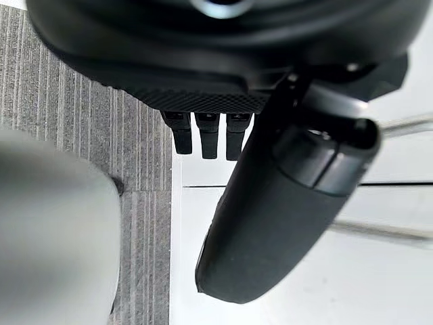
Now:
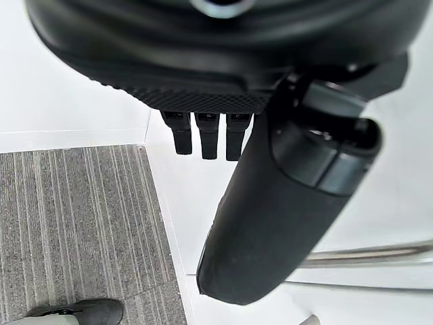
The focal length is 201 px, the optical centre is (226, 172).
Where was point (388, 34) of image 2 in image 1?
on the gripper
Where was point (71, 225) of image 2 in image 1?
[88, 107]
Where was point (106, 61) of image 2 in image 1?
on the gripper
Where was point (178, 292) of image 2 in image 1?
[170, 200]
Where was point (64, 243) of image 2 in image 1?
[79, 122]
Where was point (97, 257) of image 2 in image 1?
[107, 146]
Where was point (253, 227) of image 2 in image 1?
on the gripper
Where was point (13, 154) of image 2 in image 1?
hidden
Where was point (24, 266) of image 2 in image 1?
[38, 130]
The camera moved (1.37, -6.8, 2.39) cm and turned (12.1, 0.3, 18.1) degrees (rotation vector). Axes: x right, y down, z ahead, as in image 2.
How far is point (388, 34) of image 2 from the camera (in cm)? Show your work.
Match in image 1: it moves with the camera, so can't triangulate
Estimated depth ≈ 4.2 cm
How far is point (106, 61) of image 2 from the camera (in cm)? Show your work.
Match in image 1: it moves with the camera, so can't triangulate
Estimated depth ≈ 4.5 cm
